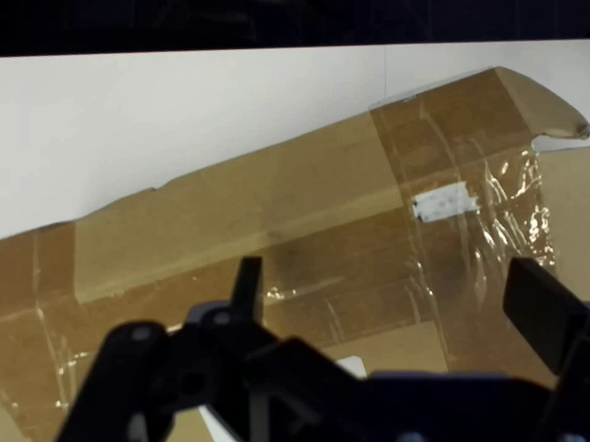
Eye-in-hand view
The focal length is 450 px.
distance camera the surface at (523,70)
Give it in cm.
26.1 cm
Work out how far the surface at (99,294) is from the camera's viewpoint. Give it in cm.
19.0 cm
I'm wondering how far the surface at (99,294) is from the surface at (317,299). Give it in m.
0.092 m
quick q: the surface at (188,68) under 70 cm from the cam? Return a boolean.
True
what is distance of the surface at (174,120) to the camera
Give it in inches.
11.7 in
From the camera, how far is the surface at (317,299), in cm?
19.4 cm
